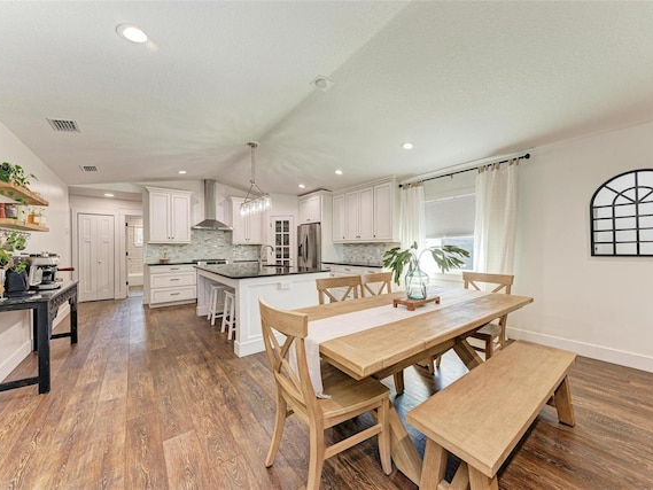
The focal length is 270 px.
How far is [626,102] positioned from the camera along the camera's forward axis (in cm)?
219

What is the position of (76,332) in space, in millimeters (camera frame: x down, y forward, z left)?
(1070, 3423, 3073)

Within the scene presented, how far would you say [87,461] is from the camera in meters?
1.57

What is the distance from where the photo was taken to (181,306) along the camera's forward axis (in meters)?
5.51

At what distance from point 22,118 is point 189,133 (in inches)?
50.2

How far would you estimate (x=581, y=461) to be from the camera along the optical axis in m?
1.49

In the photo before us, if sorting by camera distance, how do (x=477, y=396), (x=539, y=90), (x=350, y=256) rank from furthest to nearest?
(x=350, y=256) → (x=539, y=90) → (x=477, y=396)

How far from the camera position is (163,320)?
14.7 ft

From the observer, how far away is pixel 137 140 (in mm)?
3097

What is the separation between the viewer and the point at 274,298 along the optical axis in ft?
11.0

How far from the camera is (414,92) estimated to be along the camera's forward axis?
231 centimetres

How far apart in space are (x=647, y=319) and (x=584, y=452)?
188 cm

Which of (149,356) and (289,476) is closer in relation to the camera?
(289,476)

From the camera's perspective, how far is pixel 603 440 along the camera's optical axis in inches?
64.7

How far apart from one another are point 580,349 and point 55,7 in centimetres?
487

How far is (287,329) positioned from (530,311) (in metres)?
3.38

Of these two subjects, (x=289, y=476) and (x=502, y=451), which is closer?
(x=502, y=451)

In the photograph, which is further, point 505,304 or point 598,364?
point 598,364

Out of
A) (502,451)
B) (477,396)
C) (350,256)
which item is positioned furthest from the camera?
(350,256)

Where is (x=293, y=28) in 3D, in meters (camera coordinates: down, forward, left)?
(-1.28, 1.60, 0.19)

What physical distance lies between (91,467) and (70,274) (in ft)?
17.2

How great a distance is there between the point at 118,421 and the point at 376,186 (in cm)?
442

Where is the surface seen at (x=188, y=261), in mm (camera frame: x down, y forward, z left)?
(348, 6057, 3025)
